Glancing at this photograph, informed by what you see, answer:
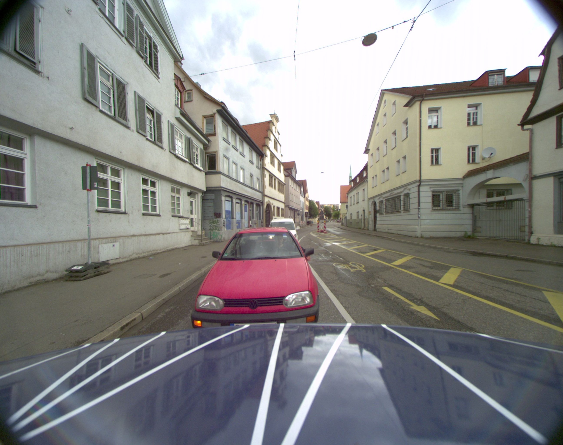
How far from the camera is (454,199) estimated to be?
15464 mm

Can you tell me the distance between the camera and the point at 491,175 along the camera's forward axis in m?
12.8

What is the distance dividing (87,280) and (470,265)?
39.1 ft

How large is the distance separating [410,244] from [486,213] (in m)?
7.22

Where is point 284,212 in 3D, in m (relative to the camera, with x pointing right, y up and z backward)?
(0.34, 2.18, -34.32)

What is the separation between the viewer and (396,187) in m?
18.9

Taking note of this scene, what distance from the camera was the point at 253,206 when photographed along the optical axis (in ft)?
68.9

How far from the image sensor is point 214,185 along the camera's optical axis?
46.4 ft

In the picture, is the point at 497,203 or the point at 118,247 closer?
the point at 118,247

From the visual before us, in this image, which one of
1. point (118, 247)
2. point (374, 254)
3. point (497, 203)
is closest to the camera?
point (118, 247)

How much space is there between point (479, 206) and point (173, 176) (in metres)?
20.7

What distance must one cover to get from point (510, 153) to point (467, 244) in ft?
28.3

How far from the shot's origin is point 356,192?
34.6 meters

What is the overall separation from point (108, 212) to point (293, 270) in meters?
7.10

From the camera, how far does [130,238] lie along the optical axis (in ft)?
24.5

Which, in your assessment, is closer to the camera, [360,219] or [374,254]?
[374,254]

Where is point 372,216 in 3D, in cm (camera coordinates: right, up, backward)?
(1200, 105, -2632)

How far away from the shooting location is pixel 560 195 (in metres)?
9.50

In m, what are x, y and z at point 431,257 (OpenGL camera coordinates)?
(6.55, -1.43, -8.71)

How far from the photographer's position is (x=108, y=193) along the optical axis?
21.9 feet

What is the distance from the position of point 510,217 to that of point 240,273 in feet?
69.7

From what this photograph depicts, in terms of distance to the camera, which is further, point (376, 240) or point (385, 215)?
point (385, 215)

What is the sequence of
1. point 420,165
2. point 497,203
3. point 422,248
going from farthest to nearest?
point 420,165 → point 497,203 → point 422,248
